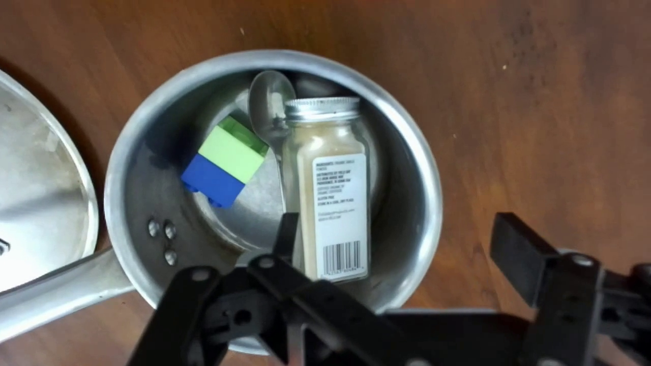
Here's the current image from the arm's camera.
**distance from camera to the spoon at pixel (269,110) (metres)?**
0.199 metres

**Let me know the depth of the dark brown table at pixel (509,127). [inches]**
9.8 inches

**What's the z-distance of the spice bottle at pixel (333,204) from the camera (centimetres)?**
19.9 centimetres

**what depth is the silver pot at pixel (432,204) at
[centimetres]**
17.0 centimetres

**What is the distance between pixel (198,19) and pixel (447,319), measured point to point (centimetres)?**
20.7 centimetres

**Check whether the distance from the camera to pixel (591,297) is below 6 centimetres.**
no

